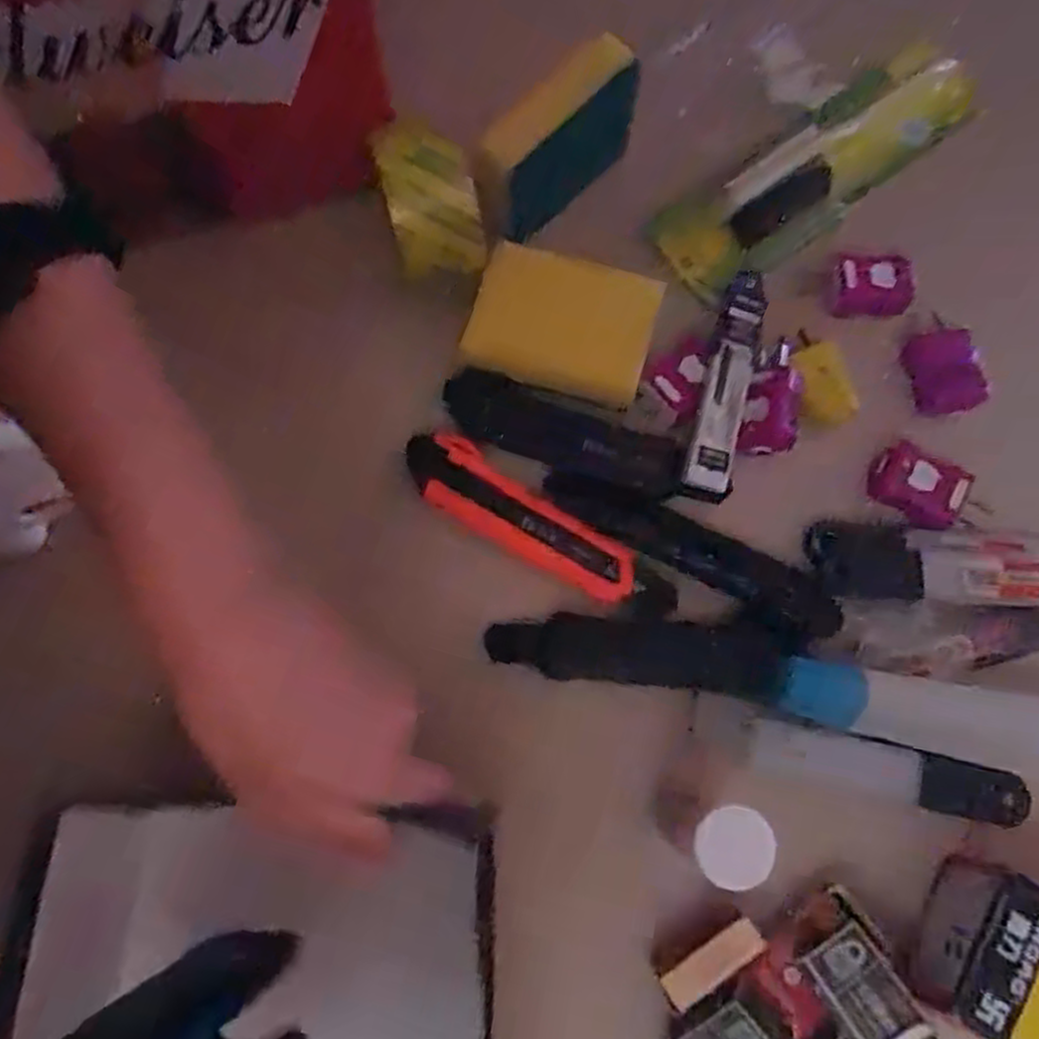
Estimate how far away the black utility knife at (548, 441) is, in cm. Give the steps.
Opposite edges: (442, 392), (679, 475)
Actual size across the view ≈ 13.8 cm
Apparent size = √((679 - 442)² + (475 - 392)²) = 251 px
Focal length ≈ 790 px
Distance from the camera = focal length × actual size / apparent size = 790 × 13.8 / 251 = 43.4 cm
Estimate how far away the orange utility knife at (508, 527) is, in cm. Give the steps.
Opposite edges: (407, 442), (630, 596)
Actual size across the view ≈ 14.7 cm
Apparent size = √((630 - 407)² + (596 - 442)²) = 271 px
Distance from the camera = focal length × actual size / apparent size = 790 × 14.7 / 271 = 42.9 cm
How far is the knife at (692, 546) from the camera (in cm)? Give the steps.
Opposite edges: (549, 473), (840, 628)
Actual size across the view ≈ 17.6 cm
Apparent size = √((840 - 549)² + (628 - 473)²) = 330 px
Distance from the camera = focal length × actual size / apparent size = 790 × 17.6 / 330 = 42.1 cm
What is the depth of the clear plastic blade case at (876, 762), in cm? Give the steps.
Opposite edges: (689, 728), (1033, 797)
Actual size across the view ≈ 16.9 cm
Apparent size = √((1033 - 689)² + (797 - 728)²) = 351 px
Distance from the camera = focal length × actual size / apparent size = 790 × 16.9 / 351 = 38.0 cm
